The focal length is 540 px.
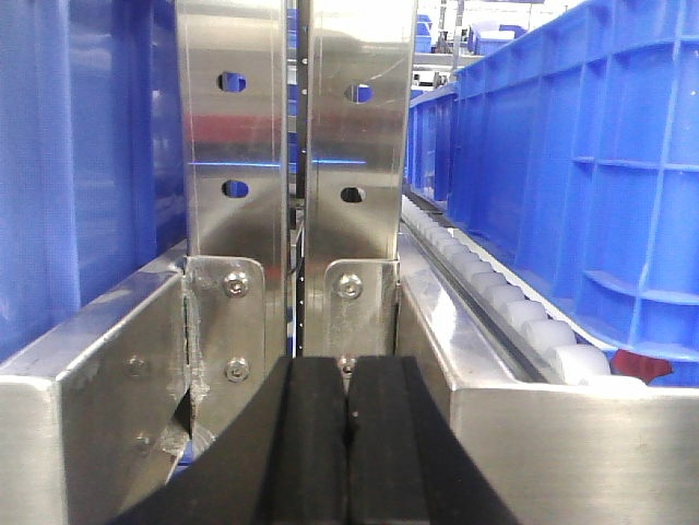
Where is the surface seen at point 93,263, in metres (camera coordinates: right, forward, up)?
(-0.108, 0.246, -0.011)

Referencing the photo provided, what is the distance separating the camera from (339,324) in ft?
0.880

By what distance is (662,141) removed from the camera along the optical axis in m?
0.229

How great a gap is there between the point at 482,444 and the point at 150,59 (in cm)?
24.8

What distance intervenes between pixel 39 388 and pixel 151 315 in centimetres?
7.5

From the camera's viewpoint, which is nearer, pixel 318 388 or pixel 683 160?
pixel 318 388

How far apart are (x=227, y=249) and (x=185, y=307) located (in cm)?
3.8

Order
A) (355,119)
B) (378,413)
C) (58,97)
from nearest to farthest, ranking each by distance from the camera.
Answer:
1. (378,413)
2. (58,97)
3. (355,119)

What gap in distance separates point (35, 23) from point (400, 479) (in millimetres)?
203

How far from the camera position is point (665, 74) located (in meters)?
0.212

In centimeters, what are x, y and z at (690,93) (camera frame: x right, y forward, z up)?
(13.6, 20.6, 5.5)

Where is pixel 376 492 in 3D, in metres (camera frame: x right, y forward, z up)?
(0.005, 0.068, -0.032)

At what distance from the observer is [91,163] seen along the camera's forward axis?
0.234 metres

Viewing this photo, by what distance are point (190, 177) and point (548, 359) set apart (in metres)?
0.203

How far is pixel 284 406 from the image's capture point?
9.0cm

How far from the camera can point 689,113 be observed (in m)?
0.208

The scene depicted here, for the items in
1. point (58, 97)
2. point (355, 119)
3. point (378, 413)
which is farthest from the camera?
point (355, 119)

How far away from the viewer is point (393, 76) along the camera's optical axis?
242 mm

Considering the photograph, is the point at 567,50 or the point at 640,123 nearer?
the point at 640,123

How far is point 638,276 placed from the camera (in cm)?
22.9

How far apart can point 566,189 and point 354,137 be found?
0.375ft

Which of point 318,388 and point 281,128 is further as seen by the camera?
point 281,128

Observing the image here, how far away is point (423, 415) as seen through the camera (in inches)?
3.42
